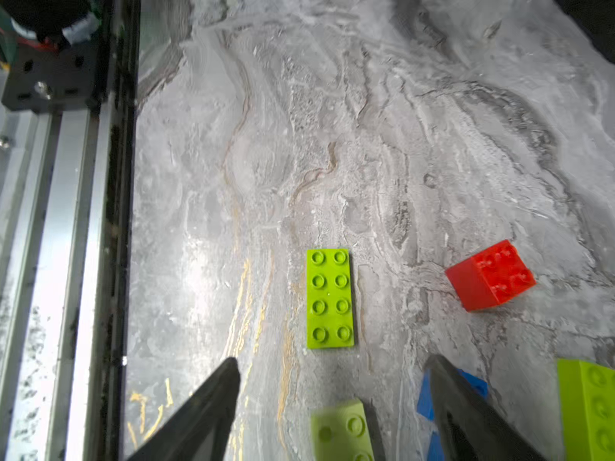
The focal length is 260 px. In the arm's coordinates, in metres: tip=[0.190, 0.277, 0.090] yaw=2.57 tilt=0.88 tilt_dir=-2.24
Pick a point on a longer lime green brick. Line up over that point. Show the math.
Longer lime green brick: pixel (598, 408)
Where the gripper would land: (321, 361)
Offset right in the image ≈ 0.174 m
Offset up in the image ≈ -0.023 m
Image right, in the arm's axes = (cos(yaw), sin(yaw)) = (cos(2.57), sin(2.57)) = (-0.841, 0.541)
Image up, in the arm's axes = (-sin(yaw), cos(yaw)) = (-0.541, -0.841)
Move = offset right * image right + offset up * image up = 0.174 * (-0.841, 0.541) + (-0.023) * (-0.541, -0.841) = (-0.134, 0.113) m
Target = tip + move = (0.190, 0.277) + (-0.134, 0.113) = (0.056, 0.390) m
Length of the move = sqrt((-0.134)^2 + 0.113^2) = 0.175 m
Lined up before moving (within 0.02 m)? 0.175 >= 0.02, so no
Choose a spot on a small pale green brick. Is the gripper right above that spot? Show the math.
Small pale green brick: pixel (341, 440)
Where the gripper would land: (321, 361)
Offset right in the image ≈ 0.012 m
Offset up in the image ≈ -0.037 m
Image right, in the arm's axes = (cos(yaw), sin(yaw)) = (cos(2.57), sin(2.57)) = (-0.841, 0.541)
Image up, in the arm's axes = (-sin(yaw), cos(yaw)) = (-0.541, -0.841)
Move = offset right * image right + offset up * image up = 0.012 * (-0.841, 0.541) + (-0.037) * (-0.541, -0.841) = (0.010, 0.038) m
Target = tip + move = (0.190, 0.277) + (0.010, 0.038) = (0.200, 0.315) m
Length of the move = sqrt(0.010^2 + 0.038^2) = 0.039 m
Lined up (within 0.02 m)? 0.039 >= 0.02, so no
